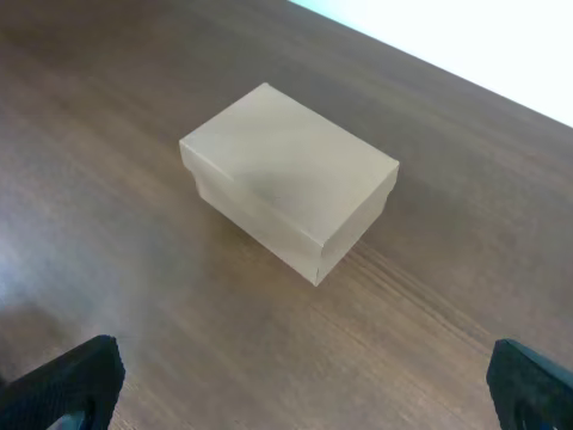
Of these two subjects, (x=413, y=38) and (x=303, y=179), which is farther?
(x=413, y=38)

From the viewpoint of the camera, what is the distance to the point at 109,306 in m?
0.427

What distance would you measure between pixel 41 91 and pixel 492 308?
2.327ft

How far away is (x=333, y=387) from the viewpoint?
1.248ft

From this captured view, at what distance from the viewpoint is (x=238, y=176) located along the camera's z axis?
394mm

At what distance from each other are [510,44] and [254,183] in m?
0.481

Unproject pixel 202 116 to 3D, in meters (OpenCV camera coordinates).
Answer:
(-0.126, -0.148, 0.590)

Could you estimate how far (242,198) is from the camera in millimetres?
409

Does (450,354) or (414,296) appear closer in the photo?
(450,354)

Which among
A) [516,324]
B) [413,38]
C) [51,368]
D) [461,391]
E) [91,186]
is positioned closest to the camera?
[51,368]

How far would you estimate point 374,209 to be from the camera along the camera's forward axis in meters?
0.444

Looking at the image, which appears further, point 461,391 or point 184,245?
point 184,245

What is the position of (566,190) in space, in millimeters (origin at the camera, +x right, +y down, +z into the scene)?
(389, -34, 514)

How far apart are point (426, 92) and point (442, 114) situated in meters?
0.054

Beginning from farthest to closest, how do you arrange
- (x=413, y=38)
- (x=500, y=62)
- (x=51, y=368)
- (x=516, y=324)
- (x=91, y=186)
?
(x=413, y=38) > (x=500, y=62) > (x=91, y=186) > (x=516, y=324) > (x=51, y=368)

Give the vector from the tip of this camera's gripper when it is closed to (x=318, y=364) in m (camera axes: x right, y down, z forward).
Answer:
(0.028, 0.118, 0.297)

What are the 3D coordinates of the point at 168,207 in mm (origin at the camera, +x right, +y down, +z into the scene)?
(-148, -10, 498)

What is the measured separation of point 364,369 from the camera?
0.389 meters

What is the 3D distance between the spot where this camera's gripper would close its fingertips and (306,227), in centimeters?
26.8

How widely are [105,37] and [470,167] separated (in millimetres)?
653

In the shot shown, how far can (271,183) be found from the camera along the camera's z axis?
0.389 metres

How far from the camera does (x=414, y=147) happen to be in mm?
556

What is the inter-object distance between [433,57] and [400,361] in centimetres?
52.7

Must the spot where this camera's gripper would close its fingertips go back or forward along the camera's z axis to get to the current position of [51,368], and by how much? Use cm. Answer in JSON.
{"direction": "back", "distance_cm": 1.9}

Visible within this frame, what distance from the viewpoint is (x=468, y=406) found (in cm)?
36.8

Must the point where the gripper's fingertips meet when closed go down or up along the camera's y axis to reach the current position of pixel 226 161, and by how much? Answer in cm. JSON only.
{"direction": "up", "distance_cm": 8.9}

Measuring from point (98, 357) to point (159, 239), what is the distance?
40.1 centimetres
